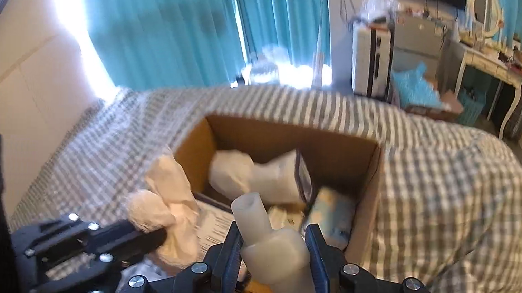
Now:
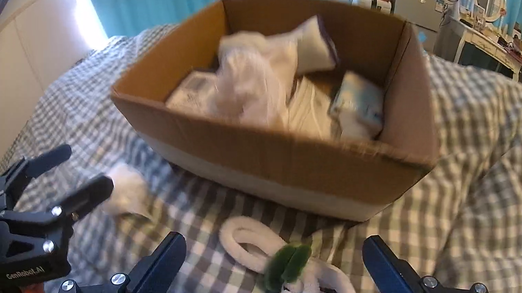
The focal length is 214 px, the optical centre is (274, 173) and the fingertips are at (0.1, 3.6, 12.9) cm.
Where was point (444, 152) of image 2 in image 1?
[406, 254]
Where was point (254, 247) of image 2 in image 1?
out of view
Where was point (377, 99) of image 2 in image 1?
[347, 213]
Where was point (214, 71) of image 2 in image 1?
[206, 198]
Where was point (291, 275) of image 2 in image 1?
out of view
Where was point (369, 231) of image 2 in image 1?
out of view
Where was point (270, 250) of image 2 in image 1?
out of view
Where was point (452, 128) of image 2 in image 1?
[418, 233]
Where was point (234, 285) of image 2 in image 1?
out of view
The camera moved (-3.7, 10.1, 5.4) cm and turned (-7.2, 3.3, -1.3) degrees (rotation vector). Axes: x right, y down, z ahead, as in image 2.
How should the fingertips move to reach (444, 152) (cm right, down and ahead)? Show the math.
Match in image 1: (406, 254)
Lens distortion: too large to triangulate
Depth by eye ≈ 17.6 cm
Right of the camera ≈ 18.3 cm
Down from the camera ≈ -2.3 cm
From the fingertips = (right, down, depth) - fingertips = (18.3, -2.3, 17.6) - (0.1, 3.6, 12.9) = (18.2, -5.9, 4.7) cm
Would the fingertips close on that exact spot? no
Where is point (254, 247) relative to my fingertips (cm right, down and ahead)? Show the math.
Match in image 1: out of view, so can't triangulate
Depth by eye ≈ 14.0 cm
Right of the camera ≈ -1.4 cm
Down from the camera ≈ 5.1 cm
From the fingertips = (right, down, depth) - fingertips = (-1.4, 5.1, 14.0) - (0.1, 3.6, 12.9) = (-1.5, 1.5, 1.1) cm
Would the fingertips close on that exact spot? maybe
